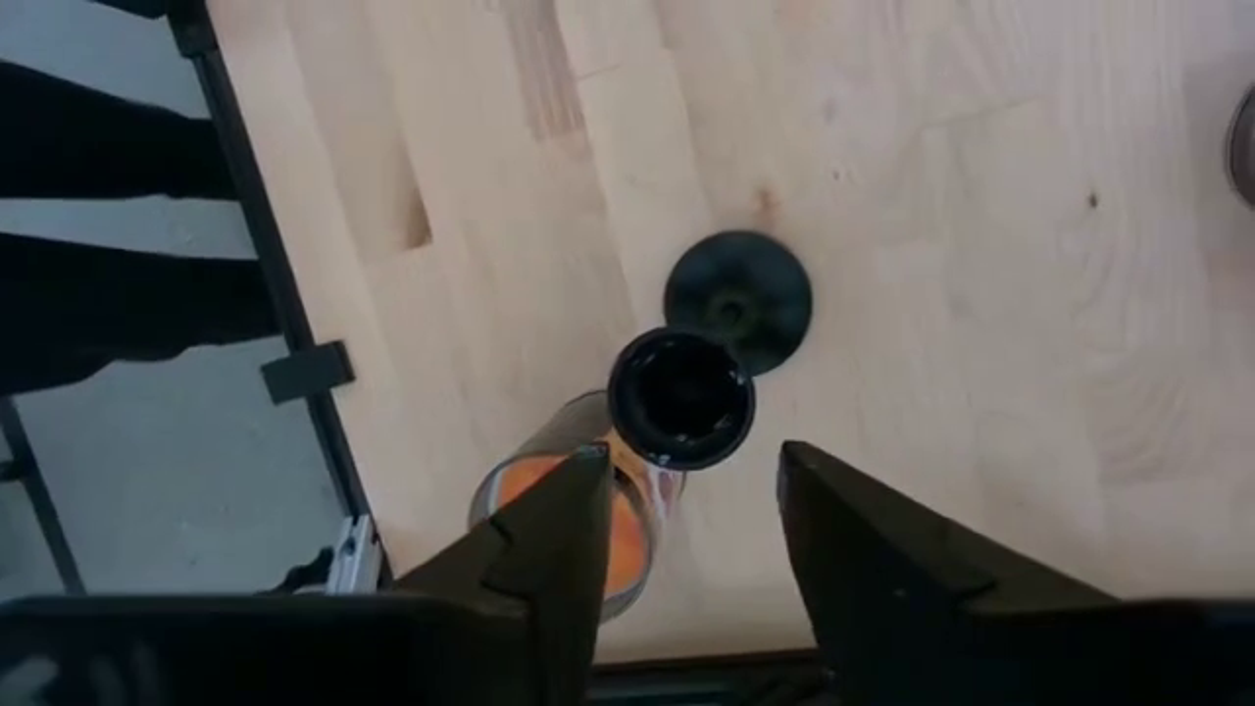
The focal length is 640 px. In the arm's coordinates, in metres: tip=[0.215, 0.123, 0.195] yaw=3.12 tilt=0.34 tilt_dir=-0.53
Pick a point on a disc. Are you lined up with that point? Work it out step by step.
Disc: at (738, 285)
Spot straight below the gripper: (725, 412)
Offset right in the image ~ -0.018 m (measured parallel to the ground, though from here the point appears right of the landing spot)
Offset up in the image ~ 0.016 m
Image right, in the arm's axes = (cos(yaw), sin(yaw)) = (cos(3.12), sin(3.12)) = (-1.000, 0.022)
Image up, in the arm's axes = (-sin(yaw), cos(yaw)) = (-0.022, -1.000)
Move = offset right * image right + offset up * image up = -0.018 * (-1.000, 0.022) + 0.016 * (-0.022, -1.000) = (0.018, -0.016) m
New position = tip + move = (0.215, 0.123) + (0.018, -0.016) = (0.233, 0.107) m
Length of the move = sqrt(0.018**2 + (-0.016)**2) = 0.024 m
Lined up (within 0.02 m)? 0.024 >= 0.02, so no
